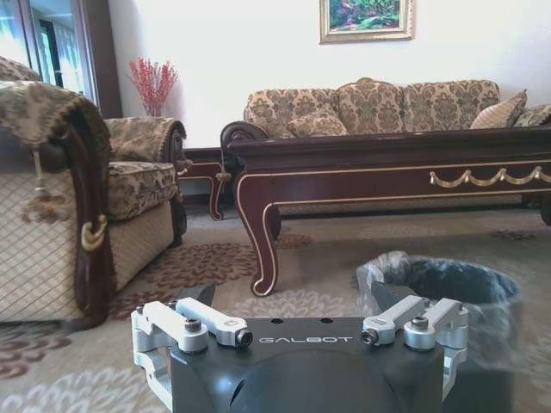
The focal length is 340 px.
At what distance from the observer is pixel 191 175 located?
2303 millimetres

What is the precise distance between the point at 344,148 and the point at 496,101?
2.35 metres

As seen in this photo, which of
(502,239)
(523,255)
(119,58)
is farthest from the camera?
(119,58)

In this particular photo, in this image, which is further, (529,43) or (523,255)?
(529,43)

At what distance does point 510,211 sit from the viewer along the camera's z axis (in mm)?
2209

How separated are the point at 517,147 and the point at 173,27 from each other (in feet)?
9.37

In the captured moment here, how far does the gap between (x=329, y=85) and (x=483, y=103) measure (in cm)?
124.3

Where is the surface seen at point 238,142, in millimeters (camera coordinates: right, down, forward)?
(-115, -205, 1008)

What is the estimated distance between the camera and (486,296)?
57.8cm

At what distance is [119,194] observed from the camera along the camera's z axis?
108.9 cm

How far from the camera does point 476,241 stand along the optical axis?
1.60 metres

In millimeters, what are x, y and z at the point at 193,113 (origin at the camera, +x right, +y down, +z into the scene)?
(-753, -886, 3053)

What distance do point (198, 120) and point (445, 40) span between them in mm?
2267

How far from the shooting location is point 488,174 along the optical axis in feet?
3.45

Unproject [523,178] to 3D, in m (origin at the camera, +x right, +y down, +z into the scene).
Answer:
(0.771, -0.103, 1.055)

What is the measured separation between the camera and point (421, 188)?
1066mm

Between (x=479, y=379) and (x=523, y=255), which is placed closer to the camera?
(x=479, y=379)

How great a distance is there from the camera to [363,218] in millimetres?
2248

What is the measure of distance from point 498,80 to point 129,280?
130.64 inches

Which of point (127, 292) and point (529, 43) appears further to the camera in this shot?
point (529, 43)

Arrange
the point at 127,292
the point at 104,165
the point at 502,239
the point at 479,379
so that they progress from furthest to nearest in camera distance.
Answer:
the point at 502,239
the point at 127,292
the point at 104,165
the point at 479,379

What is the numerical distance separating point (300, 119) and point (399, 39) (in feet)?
4.00

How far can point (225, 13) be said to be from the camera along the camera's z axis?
113.60 inches
